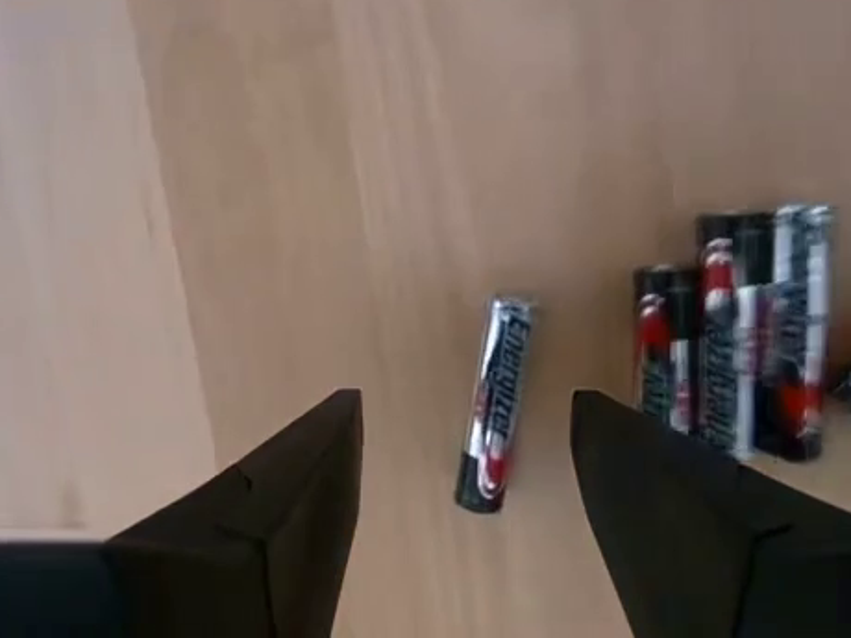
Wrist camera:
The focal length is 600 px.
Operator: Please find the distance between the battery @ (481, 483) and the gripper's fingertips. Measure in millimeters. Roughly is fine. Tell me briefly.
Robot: Around 17 millimeters, I'd say.
